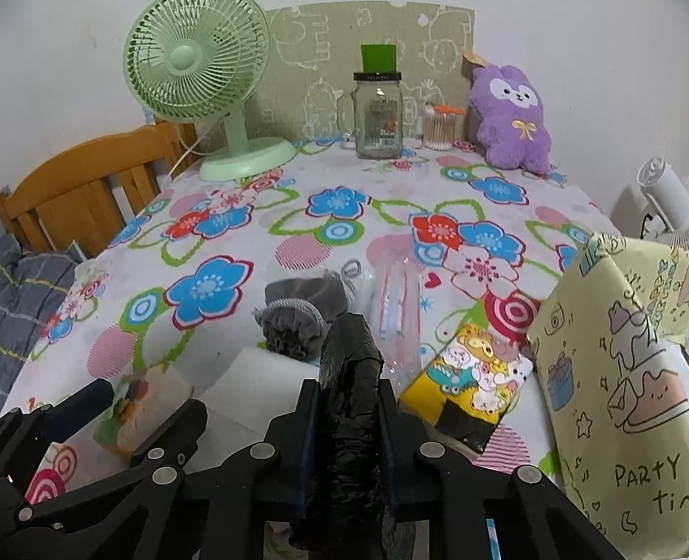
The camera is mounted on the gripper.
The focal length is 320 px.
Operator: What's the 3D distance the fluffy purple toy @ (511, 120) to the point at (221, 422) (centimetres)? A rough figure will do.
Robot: About 54 centimetres, straight-line.
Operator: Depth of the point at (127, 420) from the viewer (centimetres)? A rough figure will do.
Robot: Approximately 12 centimetres.
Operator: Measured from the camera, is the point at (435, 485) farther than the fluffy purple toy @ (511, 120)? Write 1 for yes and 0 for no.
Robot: 0
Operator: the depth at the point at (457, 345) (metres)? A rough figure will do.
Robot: Around 0.17 metres.
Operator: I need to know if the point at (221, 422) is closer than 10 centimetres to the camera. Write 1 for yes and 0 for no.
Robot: 0
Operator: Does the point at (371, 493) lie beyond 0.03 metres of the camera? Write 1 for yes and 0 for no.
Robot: 1
